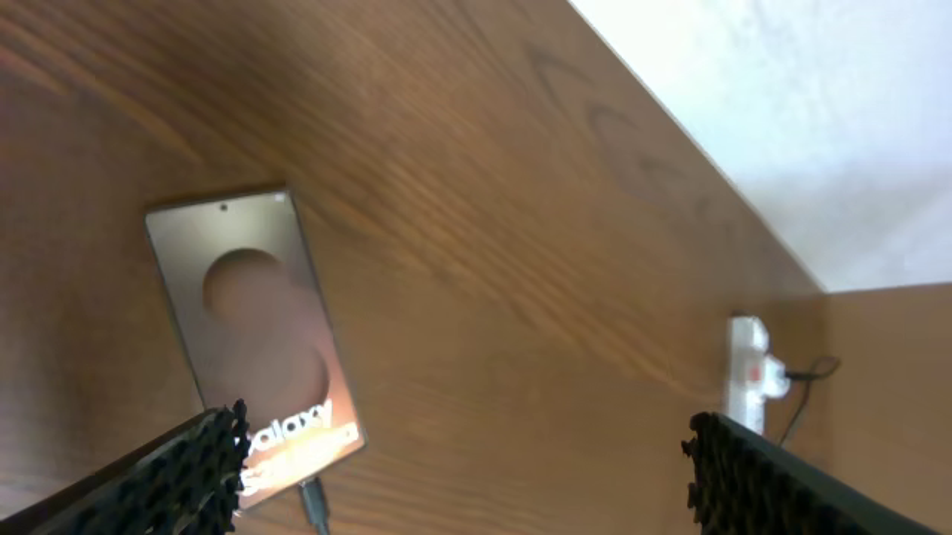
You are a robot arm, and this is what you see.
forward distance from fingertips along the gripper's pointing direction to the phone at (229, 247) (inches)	6.5
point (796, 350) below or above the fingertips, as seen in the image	above
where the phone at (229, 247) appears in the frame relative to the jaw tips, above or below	above
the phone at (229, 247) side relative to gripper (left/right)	left
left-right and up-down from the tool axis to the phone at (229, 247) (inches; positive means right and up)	(-5.3, -1.2)
